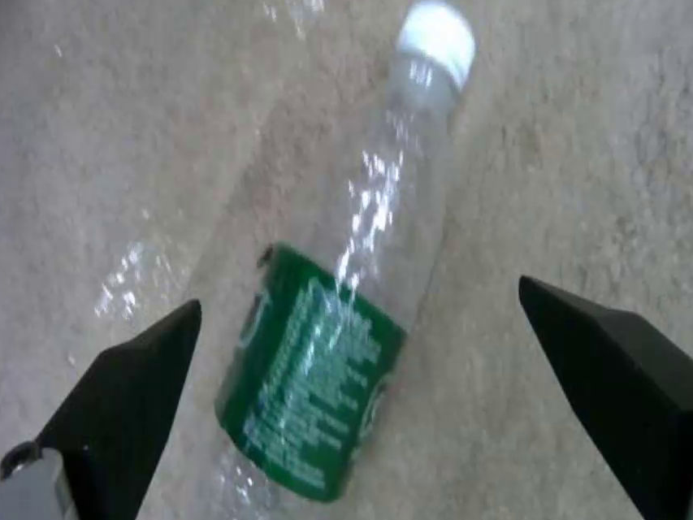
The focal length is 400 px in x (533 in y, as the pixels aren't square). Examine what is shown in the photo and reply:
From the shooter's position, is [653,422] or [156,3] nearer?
[653,422]

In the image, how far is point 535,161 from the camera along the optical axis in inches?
7.44

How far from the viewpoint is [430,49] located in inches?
6.50

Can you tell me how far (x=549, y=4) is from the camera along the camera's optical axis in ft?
0.639

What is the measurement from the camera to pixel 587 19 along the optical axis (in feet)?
0.631

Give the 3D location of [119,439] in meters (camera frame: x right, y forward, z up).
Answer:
(-0.044, 0.076, -0.026)

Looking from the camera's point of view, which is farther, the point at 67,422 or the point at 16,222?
the point at 16,222

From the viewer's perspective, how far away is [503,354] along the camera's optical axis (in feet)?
0.605

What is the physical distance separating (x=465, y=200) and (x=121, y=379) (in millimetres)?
155

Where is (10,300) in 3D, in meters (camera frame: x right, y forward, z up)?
(-0.186, 0.213, -0.017)

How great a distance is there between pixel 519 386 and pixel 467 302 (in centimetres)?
3.5

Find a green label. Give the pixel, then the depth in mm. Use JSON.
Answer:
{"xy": [322, 373], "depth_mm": 137}

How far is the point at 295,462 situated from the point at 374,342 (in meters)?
0.041

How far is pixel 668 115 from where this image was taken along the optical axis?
0.606 ft

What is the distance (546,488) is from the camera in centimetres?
17.8

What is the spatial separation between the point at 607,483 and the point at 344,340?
0.127 m

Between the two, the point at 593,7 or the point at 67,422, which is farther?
the point at 593,7

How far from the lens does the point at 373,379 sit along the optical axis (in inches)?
5.68
